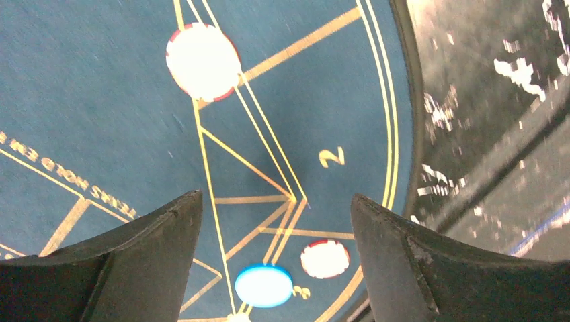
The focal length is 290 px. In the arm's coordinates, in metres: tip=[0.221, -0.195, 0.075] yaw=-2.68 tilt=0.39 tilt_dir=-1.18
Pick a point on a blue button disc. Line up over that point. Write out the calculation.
Blue button disc: pixel (264, 283)
Spot straight below the gripper: (273, 152)
Offset right in the image: about -0.009 m
Offset up in the image: about -0.124 m
Image right, in the arm's axes = (cos(yaw), sin(yaw)) = (cos(-2.68), sin(-2.68)) = (-0.895, -0.445)
Image up, in the arm's axes = (-sin(yaw), cos(yaw)) = (0.445, -0.895)
Move = offset right * image right + offset up * image up = -0.009 * (-0.895, -0.445) + (-0.124) * (0.445, -0.895) = (-0.047, 0.115) m
Target = tip + move = (0.221, -0.195) + (-0.047, 0.115) = (0.174, -0.080) m
Distance to move = sqrt((-0.047)^2 + 0.115^2) = 0.124 m
Lined up already (within 0.02 m)? 0.124 >= 0.02, so no
